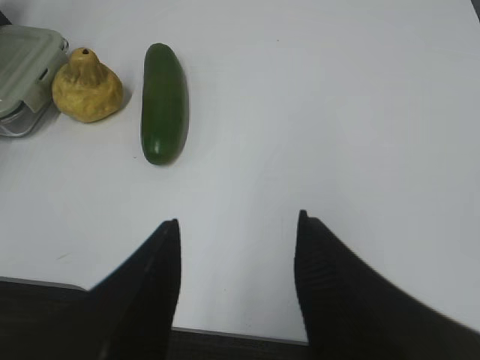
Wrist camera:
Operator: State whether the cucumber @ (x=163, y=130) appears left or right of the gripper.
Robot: Going by the photo, left.
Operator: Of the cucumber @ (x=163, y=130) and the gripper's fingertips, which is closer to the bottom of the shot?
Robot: The gripper's fingertips are closer to the bottom edge than the cucumber @ (x=163, y=130).
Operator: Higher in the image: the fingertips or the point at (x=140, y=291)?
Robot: The fingertips are higher in the image.
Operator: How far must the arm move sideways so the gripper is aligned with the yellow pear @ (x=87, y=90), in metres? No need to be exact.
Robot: Maybe 0.16 m left.
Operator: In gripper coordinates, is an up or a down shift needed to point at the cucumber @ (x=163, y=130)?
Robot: It's down.
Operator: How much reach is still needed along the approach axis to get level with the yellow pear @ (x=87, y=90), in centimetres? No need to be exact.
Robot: 30 cm along the approach axis.
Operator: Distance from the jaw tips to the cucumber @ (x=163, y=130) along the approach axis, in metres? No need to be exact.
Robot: About 0.27 m, forward only.
